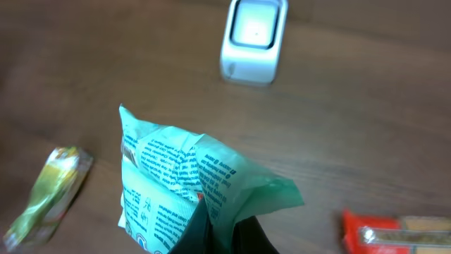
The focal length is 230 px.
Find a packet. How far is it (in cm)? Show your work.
Pixel: (30, 232)
Edges: (31, 192), (65, 211)
Size in pixels = √((65 − 31)² + (211 − 192)²) = 39 px
Actual size ≈ 5.5 cm
Depth = focal length × actual size / size in pixels = 230 × 5.5 / 39 = 32.4 cm
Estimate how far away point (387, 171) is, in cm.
33.2
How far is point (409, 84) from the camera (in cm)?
37.8
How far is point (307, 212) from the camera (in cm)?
32.2
